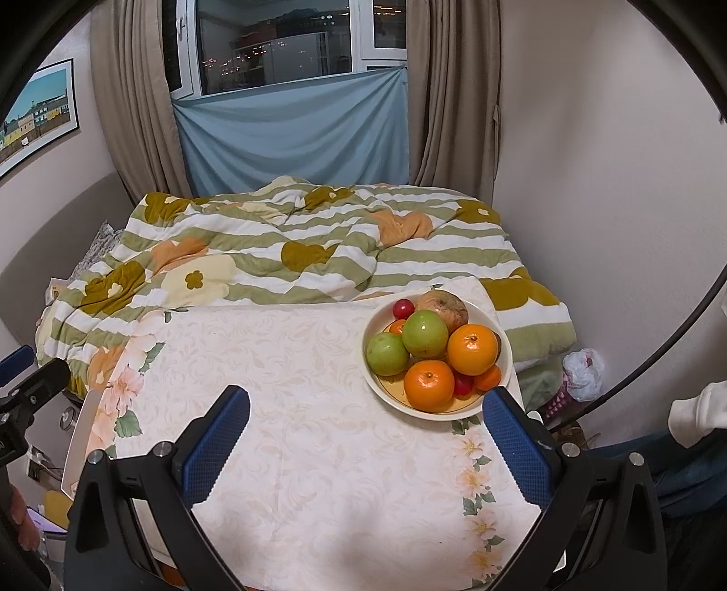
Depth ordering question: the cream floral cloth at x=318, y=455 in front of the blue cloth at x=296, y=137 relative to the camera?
yes
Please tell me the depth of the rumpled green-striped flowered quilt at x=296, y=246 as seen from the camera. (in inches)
32.0 inches
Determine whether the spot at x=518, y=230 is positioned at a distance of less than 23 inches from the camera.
no
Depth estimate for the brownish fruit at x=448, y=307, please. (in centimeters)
33.6 centimeters
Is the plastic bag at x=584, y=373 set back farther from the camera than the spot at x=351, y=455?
yes
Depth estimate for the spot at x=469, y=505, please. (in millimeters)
226 millimeters
